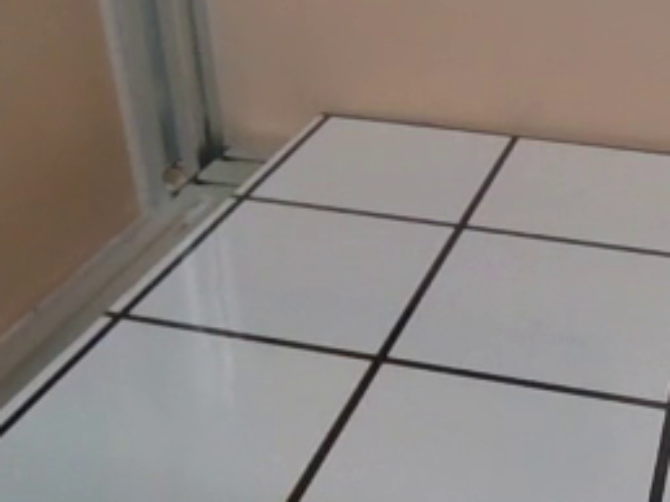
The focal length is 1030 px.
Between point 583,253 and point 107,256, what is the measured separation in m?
0.211

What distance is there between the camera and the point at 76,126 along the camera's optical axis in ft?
1.638

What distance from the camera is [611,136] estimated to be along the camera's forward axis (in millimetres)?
493

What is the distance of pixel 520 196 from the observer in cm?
45.3

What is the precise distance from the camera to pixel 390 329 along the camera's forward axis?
367 millimetres

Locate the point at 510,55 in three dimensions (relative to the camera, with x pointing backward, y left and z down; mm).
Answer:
(-495, -85, -93)

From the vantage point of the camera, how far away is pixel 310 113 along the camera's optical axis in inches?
21.71

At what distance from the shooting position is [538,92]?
498 millimetres

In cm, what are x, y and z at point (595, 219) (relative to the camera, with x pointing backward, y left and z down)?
(-42.9, -11.1, -1.3)

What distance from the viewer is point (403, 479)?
0.971ft

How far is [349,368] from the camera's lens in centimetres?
34.7

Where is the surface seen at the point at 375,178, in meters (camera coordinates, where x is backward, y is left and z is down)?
(-0.477, -0.020, -0.033)

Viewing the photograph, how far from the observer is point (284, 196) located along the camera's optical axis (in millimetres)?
466

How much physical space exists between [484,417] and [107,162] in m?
0.272
